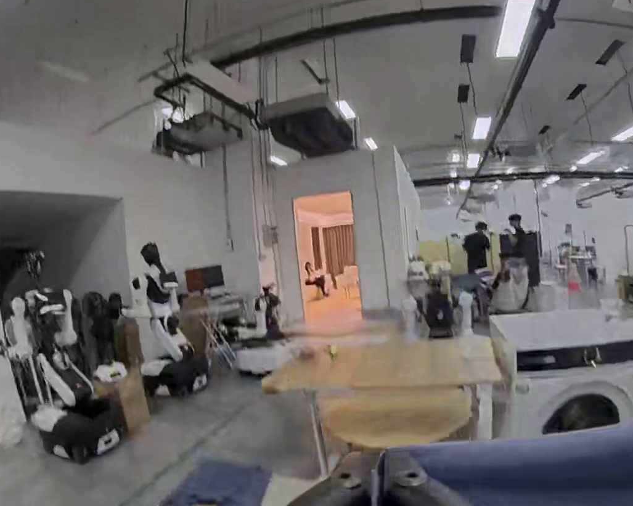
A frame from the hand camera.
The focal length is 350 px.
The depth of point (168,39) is 5.01 meters.
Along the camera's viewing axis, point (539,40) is 3.08 meters out.
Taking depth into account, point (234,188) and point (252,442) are 4.75 meters apart.
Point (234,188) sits 6.14 meters from the camera.
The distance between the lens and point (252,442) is 2.19 meters.
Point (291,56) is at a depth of 6.23 meters.
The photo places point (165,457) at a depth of 2.03 meters.
